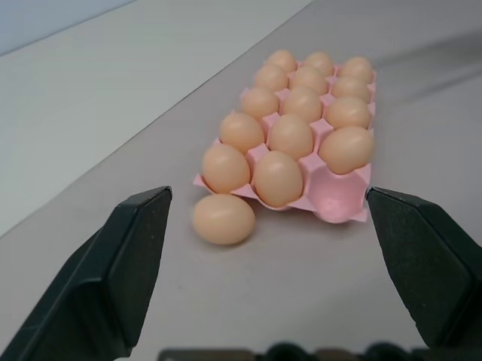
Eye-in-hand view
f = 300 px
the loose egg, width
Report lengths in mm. approximately 46 millimeters
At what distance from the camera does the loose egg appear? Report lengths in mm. approximately 211 millimeters
